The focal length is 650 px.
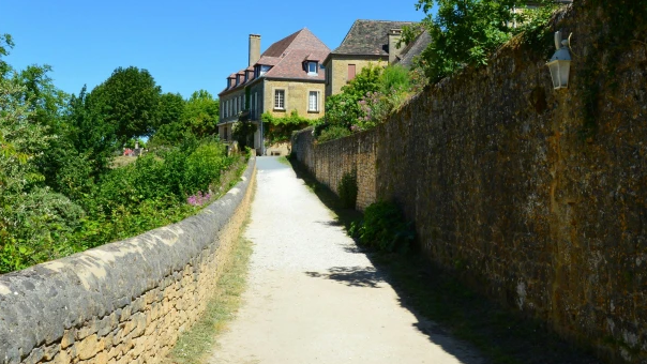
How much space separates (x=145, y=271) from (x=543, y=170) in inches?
158

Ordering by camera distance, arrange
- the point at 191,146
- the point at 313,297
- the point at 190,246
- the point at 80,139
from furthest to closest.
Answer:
the point at 191,146, the point at 80,139, the point at 313,297, the point at 190,246

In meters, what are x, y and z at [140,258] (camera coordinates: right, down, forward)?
(-1.45, 0.61, 5.21)

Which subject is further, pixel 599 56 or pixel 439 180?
pixel 439 180

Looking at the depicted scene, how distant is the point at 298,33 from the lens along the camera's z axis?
58721 mm

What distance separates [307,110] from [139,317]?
48.3 meters

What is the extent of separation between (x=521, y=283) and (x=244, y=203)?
12.3 metres

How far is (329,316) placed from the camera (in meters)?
8.07

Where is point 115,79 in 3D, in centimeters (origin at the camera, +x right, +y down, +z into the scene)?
(-1992, -979, 6234)

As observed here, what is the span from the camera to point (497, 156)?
7885 millimetres

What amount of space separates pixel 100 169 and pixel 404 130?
494 inches

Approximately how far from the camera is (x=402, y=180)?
13951 millimetres

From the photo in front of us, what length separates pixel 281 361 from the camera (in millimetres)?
6255

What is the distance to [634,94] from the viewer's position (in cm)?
499

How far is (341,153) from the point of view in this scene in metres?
23.1

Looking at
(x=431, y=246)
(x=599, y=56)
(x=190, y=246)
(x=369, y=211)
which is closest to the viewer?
(x=599, y=56)

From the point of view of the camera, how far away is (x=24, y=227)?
6.79 metres

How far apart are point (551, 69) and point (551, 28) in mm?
545

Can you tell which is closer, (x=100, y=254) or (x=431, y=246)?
(x=100, y=254)

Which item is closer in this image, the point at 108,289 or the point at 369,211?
the point at 108,289

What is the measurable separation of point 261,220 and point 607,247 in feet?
44.3

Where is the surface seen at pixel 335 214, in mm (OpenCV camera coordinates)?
(373, 983, 19726)

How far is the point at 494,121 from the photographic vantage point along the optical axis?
7.97 m
